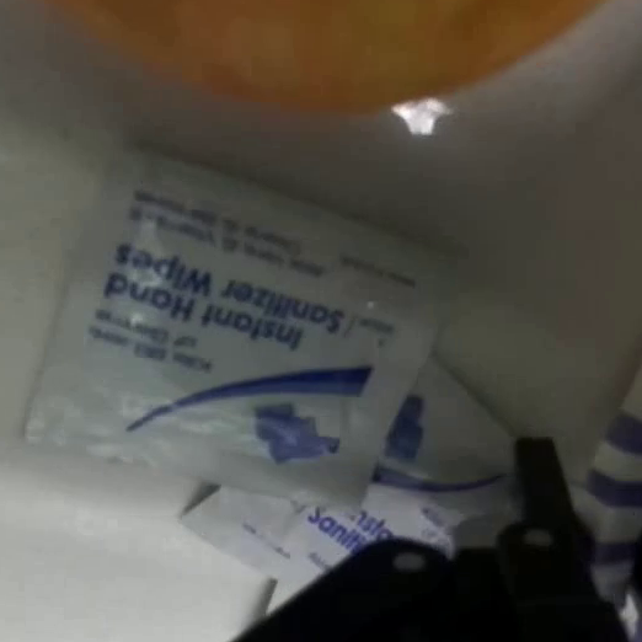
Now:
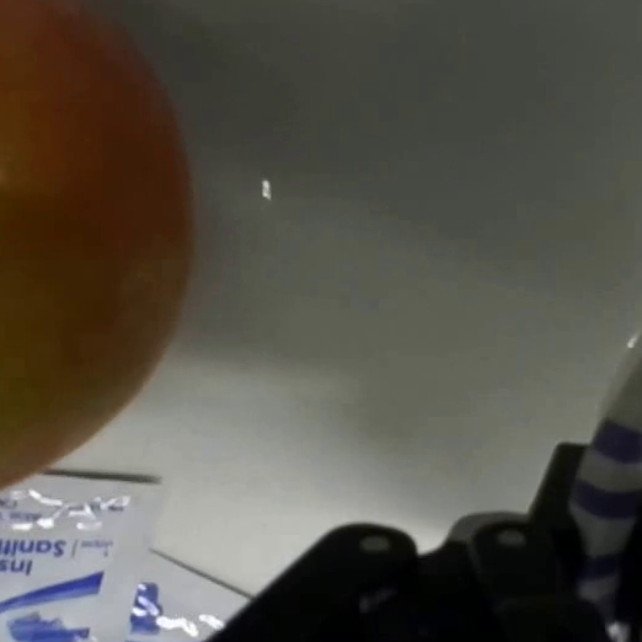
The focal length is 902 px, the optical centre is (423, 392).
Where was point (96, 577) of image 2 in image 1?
[364, 371]
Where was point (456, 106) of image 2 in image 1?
out of view
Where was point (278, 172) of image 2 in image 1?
out of view
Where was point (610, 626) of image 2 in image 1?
on the gripper
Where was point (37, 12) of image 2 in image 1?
out of view
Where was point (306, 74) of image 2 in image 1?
out of view
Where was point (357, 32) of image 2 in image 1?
out of view
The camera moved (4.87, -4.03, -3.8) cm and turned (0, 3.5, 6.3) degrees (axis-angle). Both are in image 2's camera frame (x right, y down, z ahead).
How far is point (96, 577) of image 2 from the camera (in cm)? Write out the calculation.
Match in image 1: (364, 371)
Lens distortion: small
Without the rotation = (364, 371) rotated by (0, -3.5, -6.3) degrees = (307, 381)
Parallax in x = 307 - 96 = 211 px
Pixels from centre = 307 - 423 = -116 px
Depth = (focal length * move right - pixels from centre * move ahead) / parallax = (902 * 4.87 - (-116) * (-3.8)) / 211 = (4392.74 - 440.8) / 211 = 3951.94 / 211 = 18.7 cm
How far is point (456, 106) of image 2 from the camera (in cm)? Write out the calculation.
Match in image 1: out of view, so can't triangulate
Estimated depth ≈ 17.2 cm
